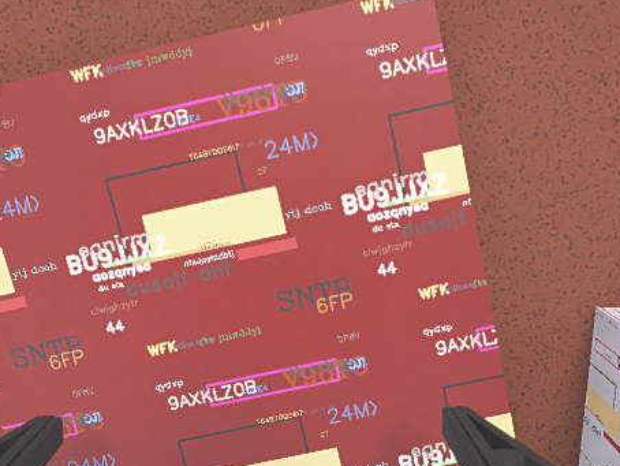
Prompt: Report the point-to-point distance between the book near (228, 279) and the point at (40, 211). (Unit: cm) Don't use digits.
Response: Six centimetres.

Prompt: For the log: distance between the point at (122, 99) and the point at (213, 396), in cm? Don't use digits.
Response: Ten centimetres.

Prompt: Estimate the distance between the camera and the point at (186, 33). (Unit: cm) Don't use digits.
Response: Nineteen centimetres.

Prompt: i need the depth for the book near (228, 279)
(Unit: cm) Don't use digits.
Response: Nineteen centimetres.

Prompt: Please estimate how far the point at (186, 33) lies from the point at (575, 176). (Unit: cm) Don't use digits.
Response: Fourteen centimetres.

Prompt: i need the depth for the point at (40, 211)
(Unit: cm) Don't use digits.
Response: Nineteen centimetres.

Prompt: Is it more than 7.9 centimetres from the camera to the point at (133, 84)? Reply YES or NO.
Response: YES.

